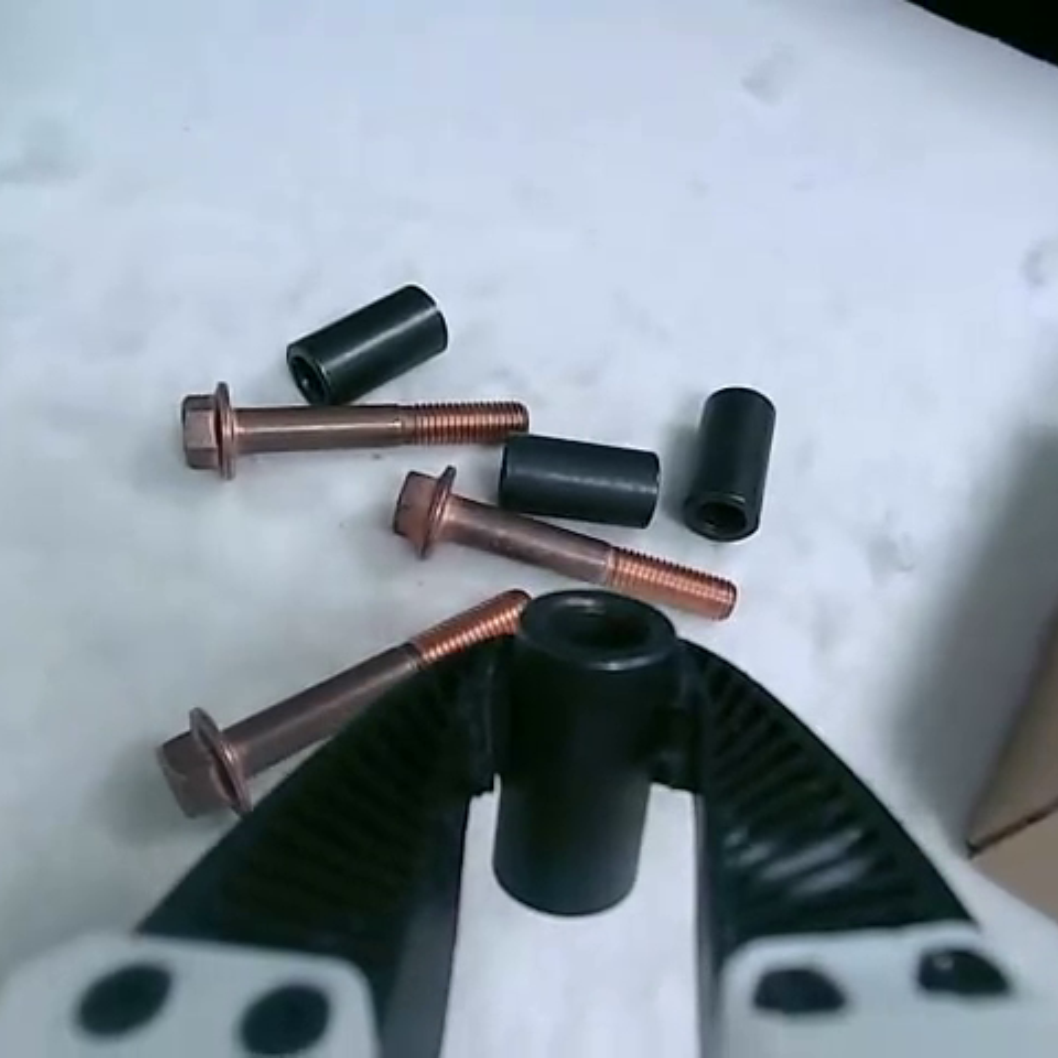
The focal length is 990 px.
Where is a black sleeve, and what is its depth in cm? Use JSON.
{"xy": [576, 748], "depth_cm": 12.1}
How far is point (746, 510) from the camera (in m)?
0.216
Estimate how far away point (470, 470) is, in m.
0.224
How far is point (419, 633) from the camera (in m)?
0.199
